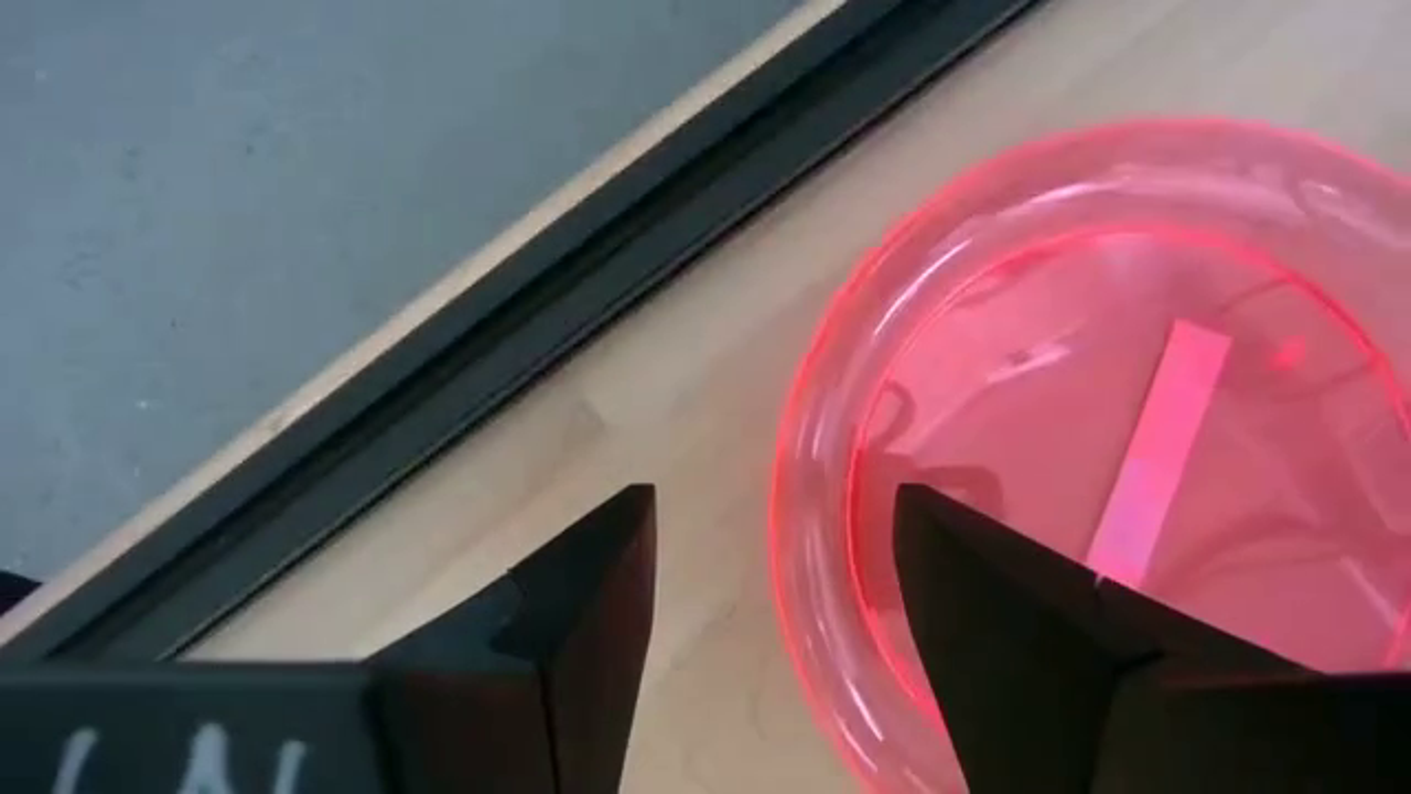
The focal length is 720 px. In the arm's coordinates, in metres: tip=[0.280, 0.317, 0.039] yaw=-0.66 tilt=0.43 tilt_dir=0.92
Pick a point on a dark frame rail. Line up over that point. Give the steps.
Dark frame rail: at (439, 376)
Where the gripper would land: (759, 510)
Error right in the image ≈ -0.066 m
Error up in the image ≈ 0.028 m
Image right, in the arm's axes = (cos(yaw), sin(yaw)) = (cos(-0.66), sin(-0.66)) = (0.790, -0.613)
Image up, in the arm's axes = (-sin(yaw), cos(yaw)) = (0.613, 0.790)
Move = error right × image right + error up × image up = -0.066 × (0.790, -0.613) + 0.028 × (0.613, 0.790) = (-0.035, 0.063) m
Goal = tip + move = (0.280, 0.317) + (-0.035, 0.063) = (0.245, 0.380) m
Distance to move = √((-0.035)² + 0.063²) = 0.072 m
Lined up to begin with (within 0.02 m)? 0.072 ≥ 0.02, so no
